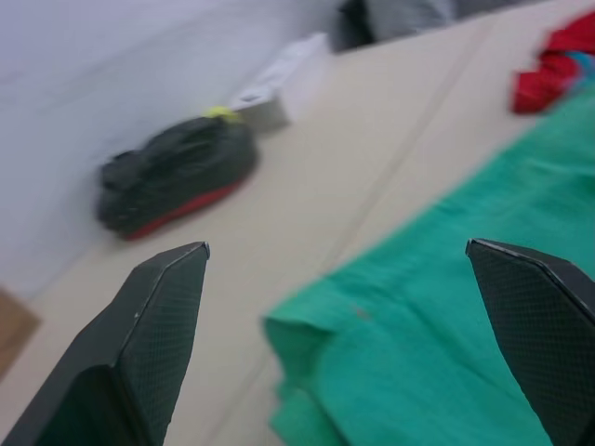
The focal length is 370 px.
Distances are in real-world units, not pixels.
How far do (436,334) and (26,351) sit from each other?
43.6 centimetres

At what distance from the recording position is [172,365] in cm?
7.3

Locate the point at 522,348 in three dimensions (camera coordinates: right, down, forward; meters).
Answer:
(0.049, 0.028, 0.078)

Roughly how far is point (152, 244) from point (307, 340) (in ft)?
1.13

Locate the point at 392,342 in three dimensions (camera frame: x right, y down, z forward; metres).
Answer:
(0.049, 0.062, 0.188)

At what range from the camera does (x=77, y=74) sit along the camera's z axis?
0.51 meters

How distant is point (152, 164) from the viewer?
0.47 m

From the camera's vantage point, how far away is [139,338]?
2.44 inches

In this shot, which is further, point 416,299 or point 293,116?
point 293,116

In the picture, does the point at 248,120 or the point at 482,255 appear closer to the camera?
the point at 482,255

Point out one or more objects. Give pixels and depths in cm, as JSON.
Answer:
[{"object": "shorts", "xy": [447, 353], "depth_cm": 17.2}]

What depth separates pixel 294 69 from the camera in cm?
63.9

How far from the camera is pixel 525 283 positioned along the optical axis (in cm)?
7.7

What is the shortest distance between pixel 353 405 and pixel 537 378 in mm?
113

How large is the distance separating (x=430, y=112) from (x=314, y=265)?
267 millimetres

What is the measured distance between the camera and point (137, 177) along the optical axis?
470mm

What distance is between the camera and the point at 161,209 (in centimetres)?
46.8

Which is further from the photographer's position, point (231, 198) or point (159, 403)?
point (231, 198)
